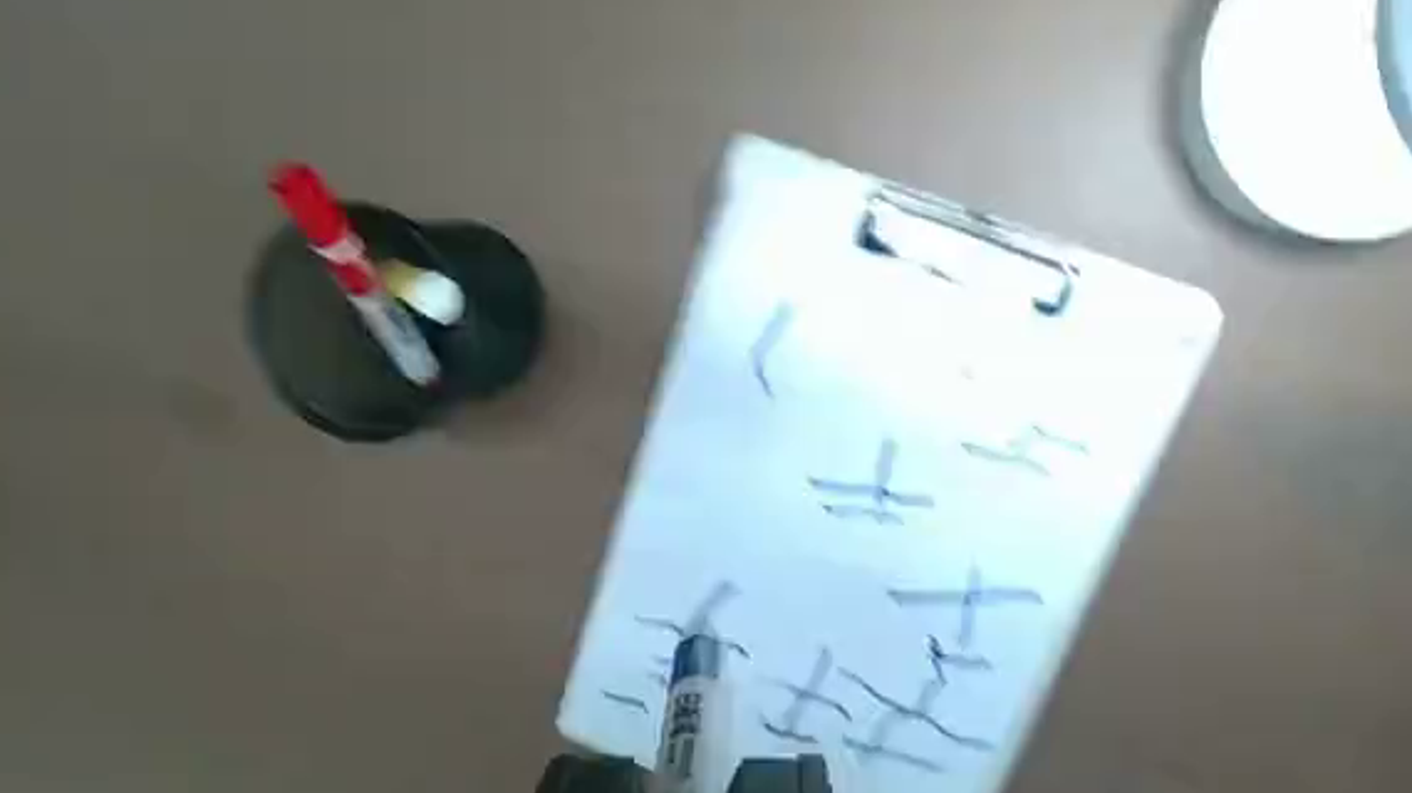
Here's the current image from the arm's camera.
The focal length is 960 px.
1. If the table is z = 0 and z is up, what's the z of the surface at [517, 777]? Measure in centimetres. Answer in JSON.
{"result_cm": 0.0}
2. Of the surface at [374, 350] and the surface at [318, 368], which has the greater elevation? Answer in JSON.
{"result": "surface at [318, 368]"}
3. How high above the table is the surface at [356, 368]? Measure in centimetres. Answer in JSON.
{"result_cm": 5.6}
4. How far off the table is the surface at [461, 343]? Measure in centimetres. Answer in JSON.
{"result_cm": 9.8}
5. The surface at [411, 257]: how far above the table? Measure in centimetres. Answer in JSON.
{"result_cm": 8.4}
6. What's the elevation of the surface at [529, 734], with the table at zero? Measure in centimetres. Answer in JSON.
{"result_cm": 0.0}
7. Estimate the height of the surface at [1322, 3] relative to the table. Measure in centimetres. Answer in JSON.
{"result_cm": 3.4}
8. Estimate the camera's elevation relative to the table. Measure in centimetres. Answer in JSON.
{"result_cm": 44.3}
